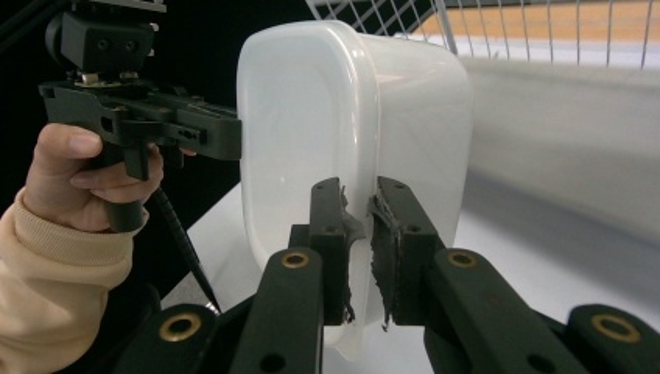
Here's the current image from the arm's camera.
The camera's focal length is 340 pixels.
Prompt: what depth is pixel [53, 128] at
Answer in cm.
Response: It's about 19.7 cm away.

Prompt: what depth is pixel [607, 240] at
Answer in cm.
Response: It's about 24.2 cm away.

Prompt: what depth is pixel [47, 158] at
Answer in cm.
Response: It's about 20.9 cm away.

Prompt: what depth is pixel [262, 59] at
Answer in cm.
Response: It's about 16.7 cm away.

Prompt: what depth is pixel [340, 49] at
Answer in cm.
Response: It's about 10.1 cm away.

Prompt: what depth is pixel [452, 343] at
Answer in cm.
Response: It's about 6.4 cm away.

